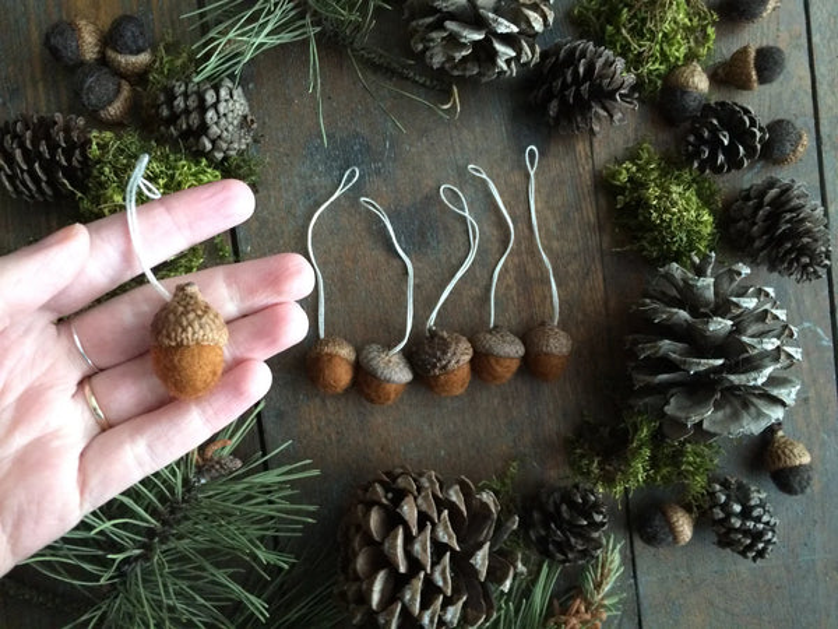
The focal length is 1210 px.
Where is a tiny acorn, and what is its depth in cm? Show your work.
Location: (187, 344)
Edges: (187, 283), (189, 399)
Apparent span = sqrt((189 - 187)**2 + (399 - 283)**2) = 116 px
True span ~ 3.9 cm
Depth = focal length * true span / apparent span = 1210 * 3.9 / 116 = 40.7 cm
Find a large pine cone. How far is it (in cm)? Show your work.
Location: (712, 352)
Edges: (675, 263), (743, 434)
Apparent span = sqrt((743 - 675)**2 + (434 - 263)**2) = 184 px
True span ~ 6.9 cm
Depth = focal length * true span / apparent span = 1210 * 6.9 / 184 = 45.4 cm
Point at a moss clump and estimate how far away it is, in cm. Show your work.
Location: (641, 459)
Edges: (567, 446), (714, 470)
Apparent span = sqrt((714 - 567)**2 + (470 - 446)**2) = 149 px
True span ~ 5.8 cm
Depth = focal length * true span / apparent span = 1210 * 5.8 / 149 = 47.1 cm
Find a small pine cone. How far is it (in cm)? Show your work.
Location: (583, 87)
Edges: (535, 77), (636, 97)
Apparent span = sqrt((636 - 535)**2 + (97 - 77)**2) = 103 px
True span ~ 3.9 cm
Depth = focal length * true span / apparent span = 1210 * 3.9 / 103 = 45.8 cm
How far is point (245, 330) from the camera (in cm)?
42.9
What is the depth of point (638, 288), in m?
0.49
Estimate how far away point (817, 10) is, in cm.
49.4
